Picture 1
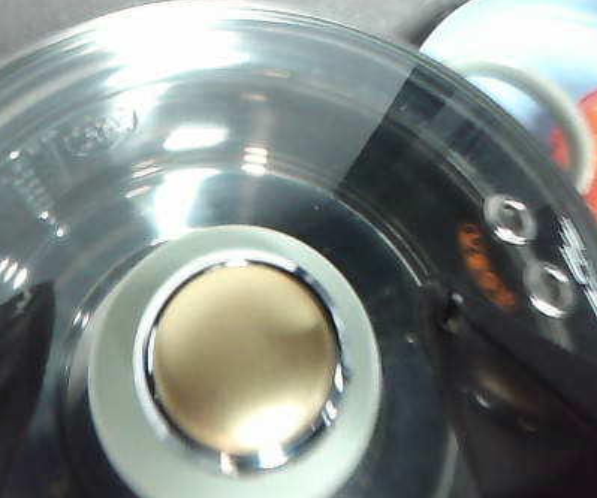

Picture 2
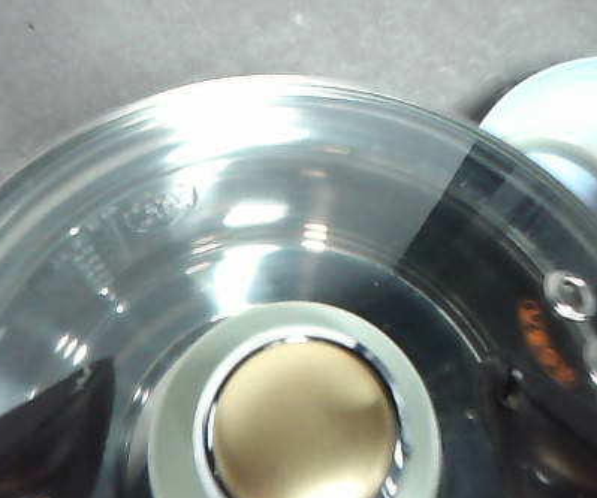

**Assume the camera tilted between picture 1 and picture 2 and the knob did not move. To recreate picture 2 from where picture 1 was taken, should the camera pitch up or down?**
Up.

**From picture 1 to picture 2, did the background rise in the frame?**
No.

